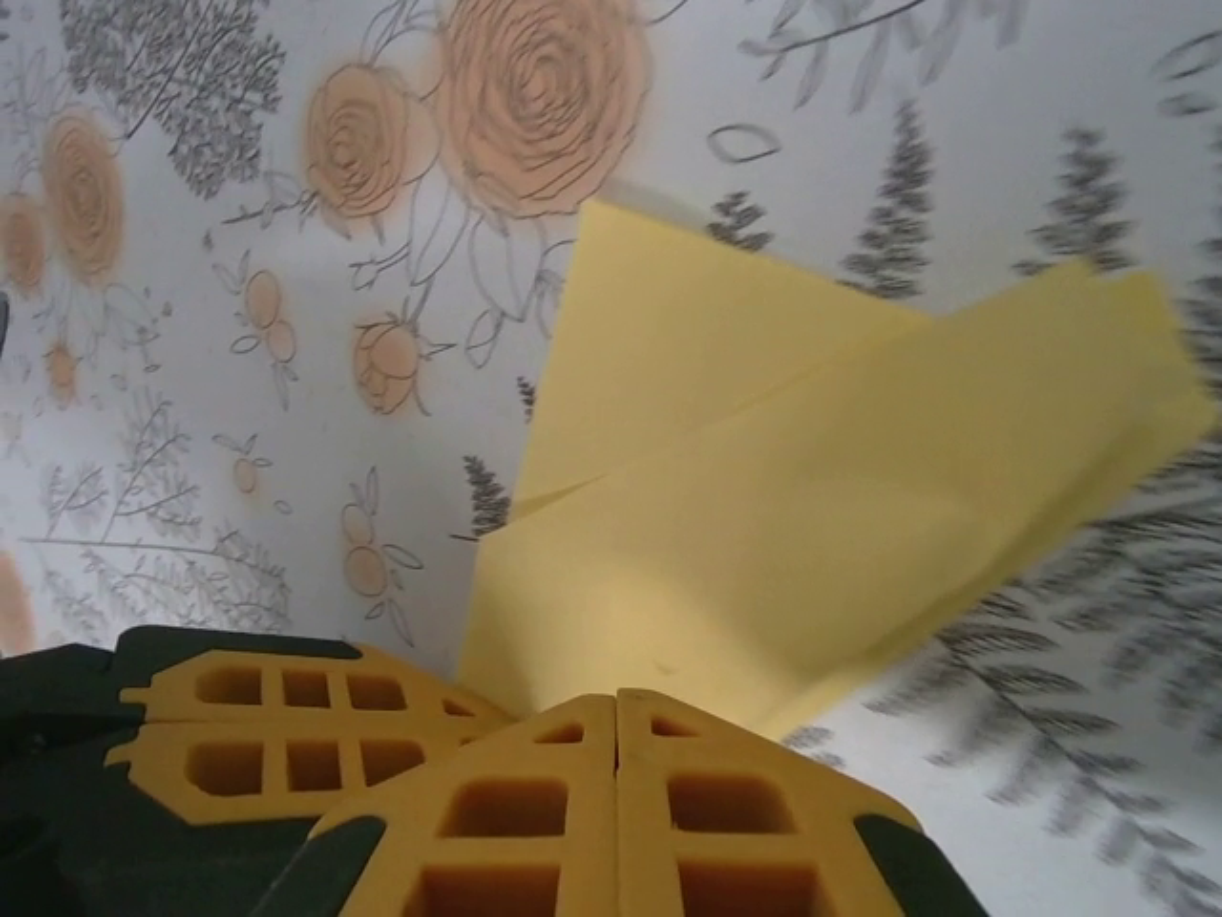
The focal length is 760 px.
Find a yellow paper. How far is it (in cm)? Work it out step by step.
Location: (739, 553)
Edge pixels: (817, 712), (865, 298)
Apparent size = √((865 − 817)² + (712 − 298)²) = 417 px
Real size ≈ 5.7 cm
Distance from the camera = focal length × real size ÷ apparent size = 760 × 5.7 ÷ 417 = 10.4 cm
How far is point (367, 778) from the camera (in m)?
0.113
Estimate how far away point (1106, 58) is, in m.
0.075
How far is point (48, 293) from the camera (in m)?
0.212
